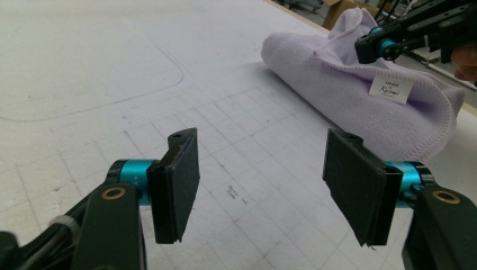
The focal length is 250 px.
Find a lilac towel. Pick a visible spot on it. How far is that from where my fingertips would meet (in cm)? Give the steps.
Where the fingertips would meet: at (259, 151), depth ≈ 11.4 cm
Lilac towel: at (406, 132), depth ≈ 19.2 cm
Ahead = object depth - fingertip depth = 19.2 - 11.4 = 7.8 cm
Right of the fingertips ≈ 12.3 cm
Down from the fingertips ≈ -1.0 cm
Total distance = sqrt(ahead^2 + right^2 + down^2) = sqrt(7.8^2 + 12.3^2 + (-1.0)^2) = 14.6 cm
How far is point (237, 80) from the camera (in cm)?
25.4
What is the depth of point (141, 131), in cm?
17.3
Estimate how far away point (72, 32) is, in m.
0.247
